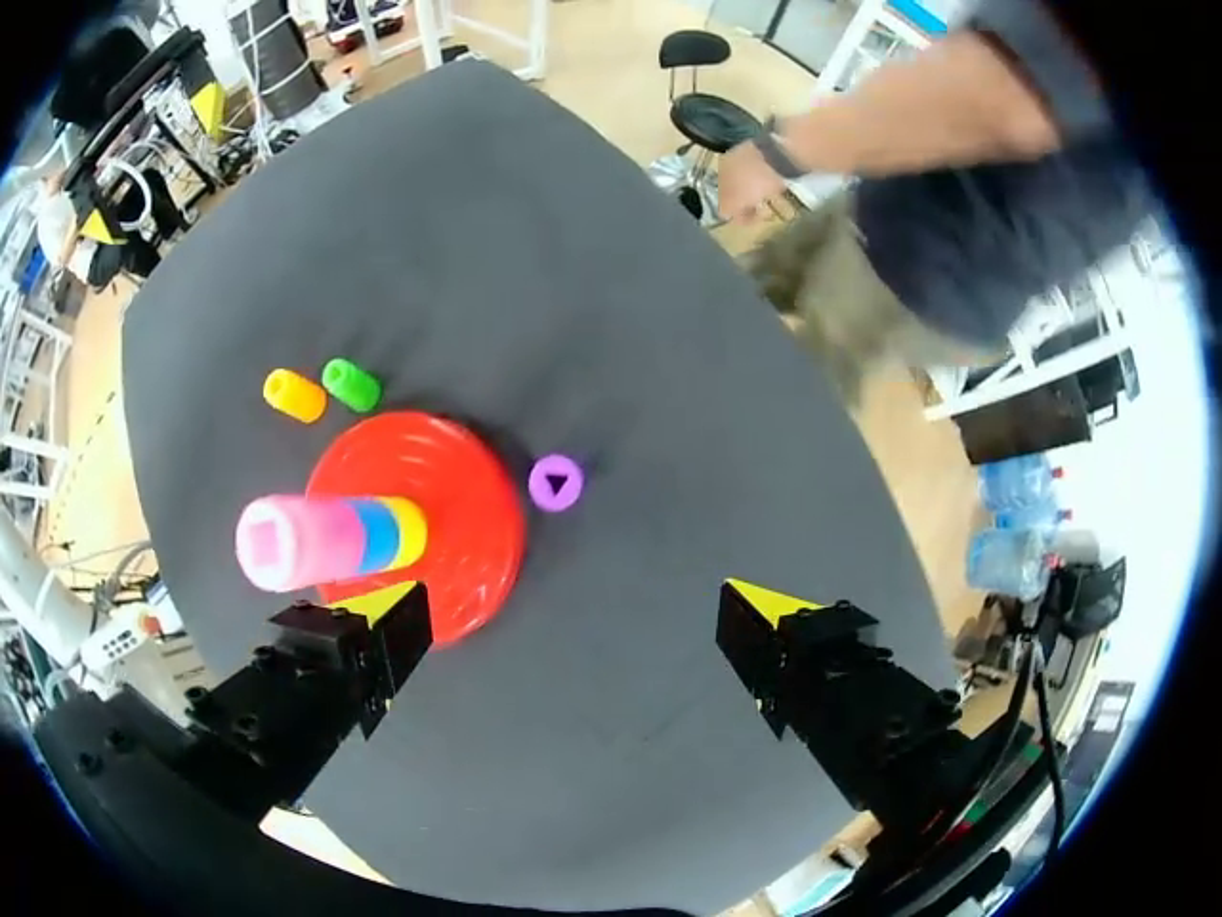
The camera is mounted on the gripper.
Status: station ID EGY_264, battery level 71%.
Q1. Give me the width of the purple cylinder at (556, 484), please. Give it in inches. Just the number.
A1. 1.3

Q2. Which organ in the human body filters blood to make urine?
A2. The kidney

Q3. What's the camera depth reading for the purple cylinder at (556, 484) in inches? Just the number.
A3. 9.6

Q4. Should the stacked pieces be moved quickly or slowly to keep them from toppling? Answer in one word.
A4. Slowly

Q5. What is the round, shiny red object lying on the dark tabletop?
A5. It looks like a red plate.

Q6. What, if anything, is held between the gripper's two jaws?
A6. The gripper isn't holding anything.

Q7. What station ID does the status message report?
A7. EGY_264

